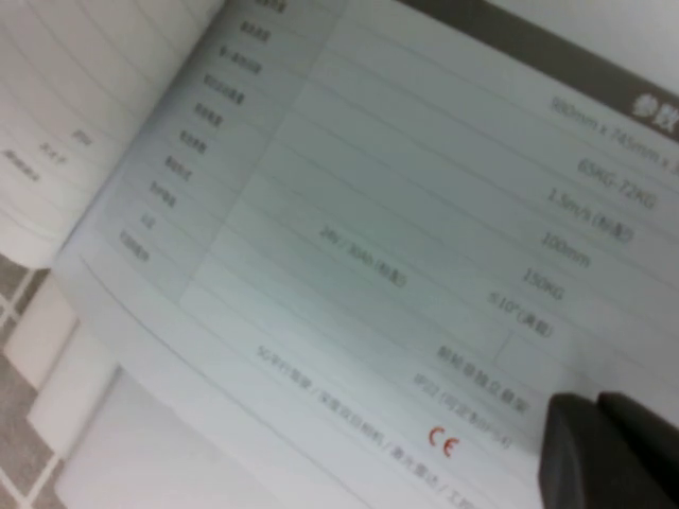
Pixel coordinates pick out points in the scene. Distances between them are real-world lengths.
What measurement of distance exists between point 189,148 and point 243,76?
0.90 inches

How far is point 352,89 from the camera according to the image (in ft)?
0.486

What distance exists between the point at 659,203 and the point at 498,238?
3.0cm

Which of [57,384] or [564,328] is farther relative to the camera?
[57,384]

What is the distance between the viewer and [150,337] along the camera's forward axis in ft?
0.535

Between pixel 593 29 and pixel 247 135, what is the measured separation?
0.080m

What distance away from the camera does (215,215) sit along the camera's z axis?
15.9 centimetres

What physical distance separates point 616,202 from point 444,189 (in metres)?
0.034

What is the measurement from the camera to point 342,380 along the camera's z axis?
5.58 inches

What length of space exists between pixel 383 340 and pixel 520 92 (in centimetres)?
6.0

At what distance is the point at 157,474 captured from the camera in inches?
6.48

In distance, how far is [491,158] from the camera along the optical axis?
13.5 cm

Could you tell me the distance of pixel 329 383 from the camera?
143mm

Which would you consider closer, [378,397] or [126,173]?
[378,397]

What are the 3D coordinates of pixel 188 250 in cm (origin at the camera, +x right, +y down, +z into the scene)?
(-3.7, -0.5, 16.1)

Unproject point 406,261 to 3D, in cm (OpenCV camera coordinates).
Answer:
(1.5, -0.2, 13.9)

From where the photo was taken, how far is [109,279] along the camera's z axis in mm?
173

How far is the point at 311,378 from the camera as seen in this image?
0.144 m

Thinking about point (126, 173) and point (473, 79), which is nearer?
point (473, 79)

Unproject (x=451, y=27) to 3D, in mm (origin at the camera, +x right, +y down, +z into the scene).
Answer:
(25, -53, 141)

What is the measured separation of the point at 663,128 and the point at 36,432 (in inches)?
7.38
